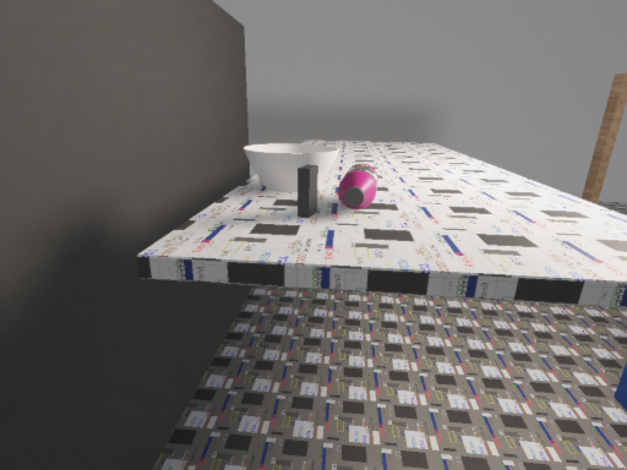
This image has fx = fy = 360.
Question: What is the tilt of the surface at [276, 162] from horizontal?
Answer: 66 deg

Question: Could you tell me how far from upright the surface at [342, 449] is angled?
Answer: 90 deg

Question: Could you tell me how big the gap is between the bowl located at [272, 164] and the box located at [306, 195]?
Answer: 9.9 cm

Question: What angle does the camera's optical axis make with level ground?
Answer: 19 deg

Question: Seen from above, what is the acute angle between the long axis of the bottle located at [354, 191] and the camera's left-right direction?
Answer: 79 deg

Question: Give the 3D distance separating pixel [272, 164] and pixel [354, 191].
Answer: 20.1 cm

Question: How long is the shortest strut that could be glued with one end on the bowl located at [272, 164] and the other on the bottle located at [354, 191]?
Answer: 4.2 cm

